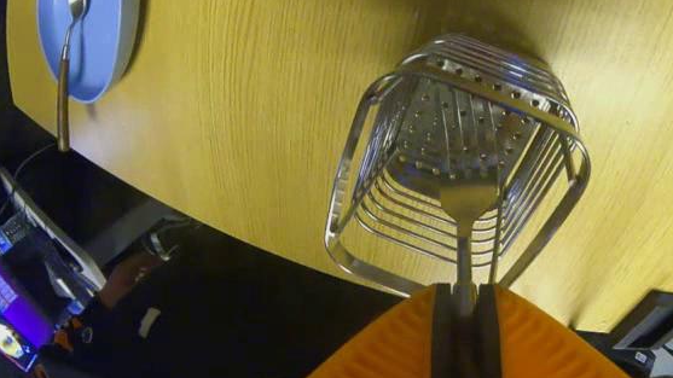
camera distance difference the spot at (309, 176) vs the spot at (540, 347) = 19.0 centimetres
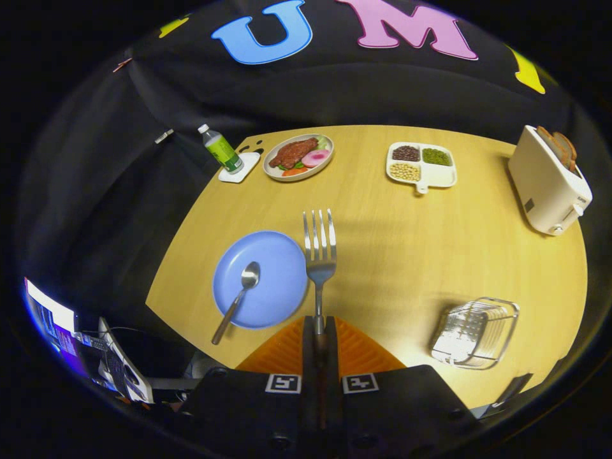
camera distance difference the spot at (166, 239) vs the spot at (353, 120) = 26.4 centimetres
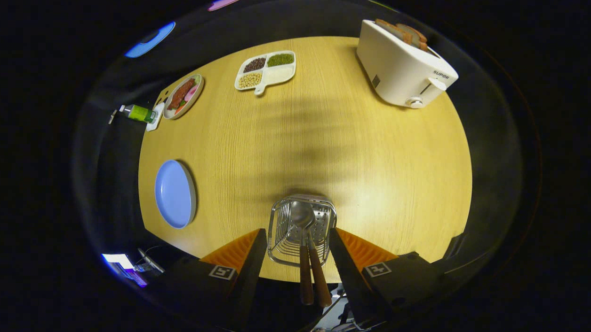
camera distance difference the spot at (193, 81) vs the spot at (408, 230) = 18.8 centimetres
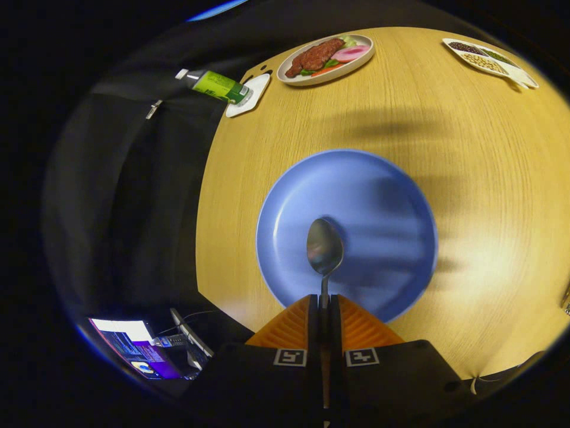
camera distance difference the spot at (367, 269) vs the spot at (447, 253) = 4.8 centimetres
